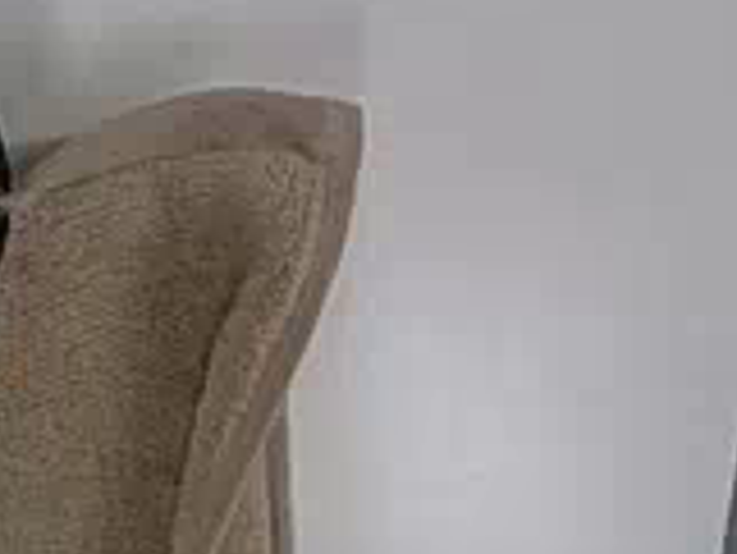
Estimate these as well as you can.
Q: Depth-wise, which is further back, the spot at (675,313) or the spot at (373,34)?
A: the spot at (675,313)
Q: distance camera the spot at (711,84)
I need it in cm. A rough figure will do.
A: ~32 centimetres
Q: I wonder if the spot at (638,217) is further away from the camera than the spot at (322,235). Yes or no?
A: yes
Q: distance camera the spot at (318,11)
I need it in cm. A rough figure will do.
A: ~24 centimetres
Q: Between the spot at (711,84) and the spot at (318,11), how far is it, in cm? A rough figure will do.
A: ~14 centimetres
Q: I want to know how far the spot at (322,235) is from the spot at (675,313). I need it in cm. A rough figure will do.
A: ~15 centimetres
